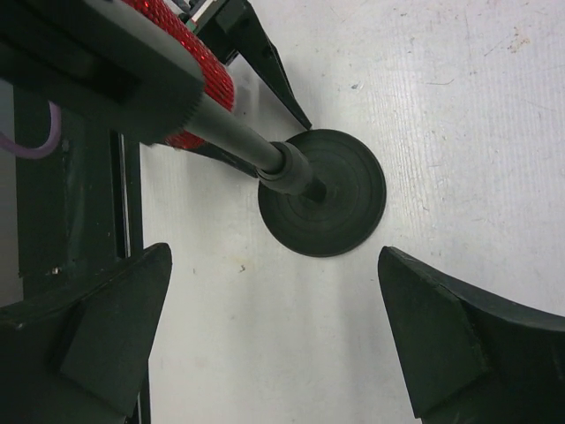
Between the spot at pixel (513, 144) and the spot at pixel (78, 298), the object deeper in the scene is the spot at pixel (513, 144).
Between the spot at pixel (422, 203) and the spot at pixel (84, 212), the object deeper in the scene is the spot at pixel (84, 212).
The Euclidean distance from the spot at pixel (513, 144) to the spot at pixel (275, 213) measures 19.6 cm.
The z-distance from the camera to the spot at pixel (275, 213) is 30.8 cm.
